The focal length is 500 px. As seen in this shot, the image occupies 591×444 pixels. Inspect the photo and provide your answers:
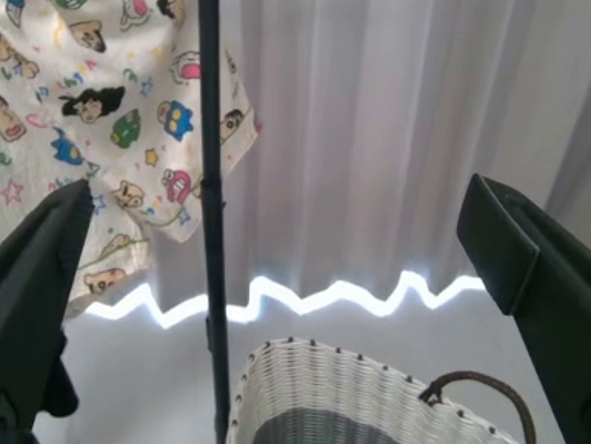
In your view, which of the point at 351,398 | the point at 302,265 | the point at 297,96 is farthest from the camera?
the point at 302,265

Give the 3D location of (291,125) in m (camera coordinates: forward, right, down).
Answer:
(1.217, -0.012, -0.234)

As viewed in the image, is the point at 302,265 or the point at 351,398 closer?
the point at 351,398

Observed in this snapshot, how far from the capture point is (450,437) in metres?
0.748

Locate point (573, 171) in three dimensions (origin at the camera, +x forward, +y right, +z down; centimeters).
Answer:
(136.3, 71.3, -13.1)

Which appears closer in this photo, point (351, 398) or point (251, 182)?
point (351, 398)

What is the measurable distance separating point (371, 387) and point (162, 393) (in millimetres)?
616

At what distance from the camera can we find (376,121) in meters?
1.240

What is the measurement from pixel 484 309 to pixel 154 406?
985 millimetres

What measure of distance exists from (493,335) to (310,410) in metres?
0.844

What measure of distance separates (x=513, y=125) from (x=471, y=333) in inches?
23.10

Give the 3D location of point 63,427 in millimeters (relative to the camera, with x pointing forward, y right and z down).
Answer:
(1105, -532, 473)

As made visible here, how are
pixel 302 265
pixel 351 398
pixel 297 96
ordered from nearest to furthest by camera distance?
pixel 351 398, pixel 297 96, pixel 302 265

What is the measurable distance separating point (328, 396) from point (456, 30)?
2.717 feet

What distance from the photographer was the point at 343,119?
48.30 inches

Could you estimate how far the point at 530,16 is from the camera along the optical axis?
1139 millimetres

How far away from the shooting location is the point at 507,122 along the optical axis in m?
1.299

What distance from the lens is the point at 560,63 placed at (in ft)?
3.996

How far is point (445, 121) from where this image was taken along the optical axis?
1.268m

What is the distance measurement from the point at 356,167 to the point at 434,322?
1.720ft

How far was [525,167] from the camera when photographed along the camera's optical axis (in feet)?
4.571

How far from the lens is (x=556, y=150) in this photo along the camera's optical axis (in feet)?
4.475

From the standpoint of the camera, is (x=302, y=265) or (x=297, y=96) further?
(x=302, y=265)
